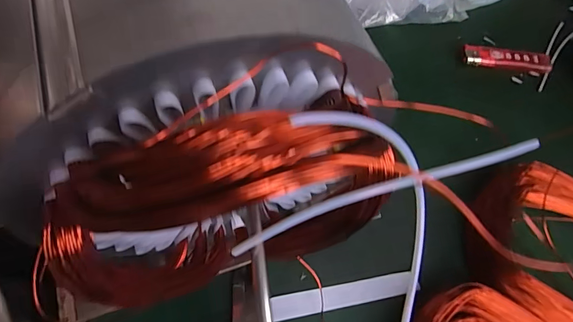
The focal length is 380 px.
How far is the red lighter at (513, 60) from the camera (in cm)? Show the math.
Endpoints: (463, 54), (551, 64)
True size ≈ 8.5 cm
Size in pixels = √((551 - 463)² + (64 - 54)²) = 89 px
Depth = focal length · true size / size in pixels = 380 · 8.5 / 89 = 36.3 cm
